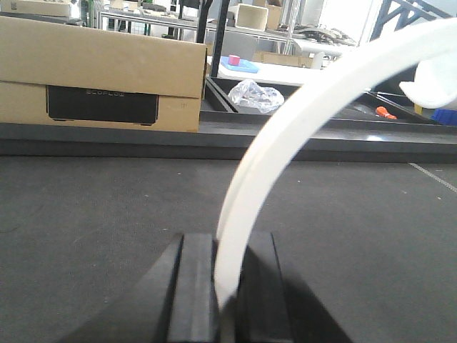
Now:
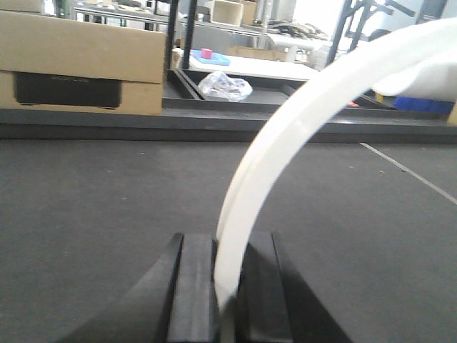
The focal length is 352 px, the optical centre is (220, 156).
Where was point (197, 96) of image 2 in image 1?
[229, 107]
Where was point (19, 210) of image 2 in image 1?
[53, 242]
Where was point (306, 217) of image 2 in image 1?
[364, 254]
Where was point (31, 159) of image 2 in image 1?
[63, 180]
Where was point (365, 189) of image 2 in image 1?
[422, 218]
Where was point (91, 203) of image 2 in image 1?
[128, 233]
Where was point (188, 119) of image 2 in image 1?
[227, 136]
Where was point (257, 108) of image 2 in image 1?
hidden
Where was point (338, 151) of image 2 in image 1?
[386, 171]
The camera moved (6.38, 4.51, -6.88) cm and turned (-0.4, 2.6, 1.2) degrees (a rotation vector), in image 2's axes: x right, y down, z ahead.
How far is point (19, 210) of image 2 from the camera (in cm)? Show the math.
Match in image 1: (53, 242)
Lens distortion: small
Without the rotation = (53, 242) rotated by (0.4, -2.6, -1.2) degrees = (35, 245)
Shift in y = 245 - 210 = 35 px
Pixels from centre = 245 - 156 = 89 px
Depth = (focal length · move down - pixels from centre · move ahead) / shift = (352 · 4.51 - 89 · (-6.88)) / 35 = (1587.52 - (-612.32)) / 35 = 2199.84 / 35 = 62.9 cm
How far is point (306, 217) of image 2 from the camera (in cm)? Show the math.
Match in image 1: (364, 254)
Lens distortion: small
Without the rotation = (364, 254) rotated by (0.4, -2.6, -1.2) degrees = (347, 247)
Shift in x = 347 - 306 = 41 px
Pixels from centre = 347 - 220 = 127 px
Depth = (focal length · move right - pixels from centre · move ahead) / shift = (352 · 6.38 - 127 · (-6.88)) / 41 = (2245.76 - (-873.76)) / 41 = 3119.52 / 41 = 76.1 cm
